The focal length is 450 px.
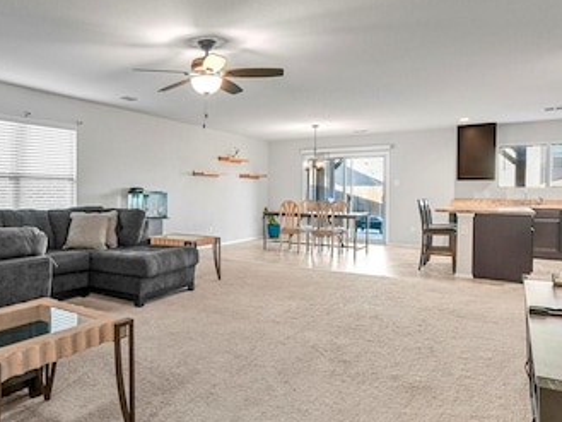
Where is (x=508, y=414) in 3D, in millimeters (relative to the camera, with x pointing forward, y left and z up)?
(2596, -1067, -996)

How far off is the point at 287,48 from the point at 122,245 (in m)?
2.83

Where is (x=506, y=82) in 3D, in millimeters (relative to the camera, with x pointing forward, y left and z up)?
(5812, -2453, 1477)

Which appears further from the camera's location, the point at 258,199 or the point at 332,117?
the point at 258,199

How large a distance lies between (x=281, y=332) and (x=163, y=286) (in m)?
1.36

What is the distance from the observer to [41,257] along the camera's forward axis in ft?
7.46

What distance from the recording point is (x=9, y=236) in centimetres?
210

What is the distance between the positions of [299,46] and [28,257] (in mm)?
2886

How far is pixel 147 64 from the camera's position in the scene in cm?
428

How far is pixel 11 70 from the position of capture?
421cm

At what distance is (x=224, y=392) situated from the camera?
99.1 inches

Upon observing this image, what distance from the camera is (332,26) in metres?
3.57

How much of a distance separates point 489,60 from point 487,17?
1284mm

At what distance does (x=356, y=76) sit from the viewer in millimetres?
5149

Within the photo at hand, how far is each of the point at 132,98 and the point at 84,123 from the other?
0.80m

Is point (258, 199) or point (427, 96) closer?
point (427, 96)

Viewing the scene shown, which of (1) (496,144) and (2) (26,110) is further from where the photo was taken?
(1) (496,144)

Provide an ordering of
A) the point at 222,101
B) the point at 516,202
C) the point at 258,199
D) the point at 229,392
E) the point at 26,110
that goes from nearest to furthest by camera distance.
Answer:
the point at 229,392 < the point at 26,110 < the point at 222,101 < the point at 516,202 < the point at 258,199

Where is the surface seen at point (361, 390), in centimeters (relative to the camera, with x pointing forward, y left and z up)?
(273, -40, -99)

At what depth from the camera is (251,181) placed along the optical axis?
34.5 feet

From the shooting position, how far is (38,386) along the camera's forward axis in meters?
2.22

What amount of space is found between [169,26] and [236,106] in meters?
3.34

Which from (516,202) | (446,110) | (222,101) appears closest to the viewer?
(222,101)
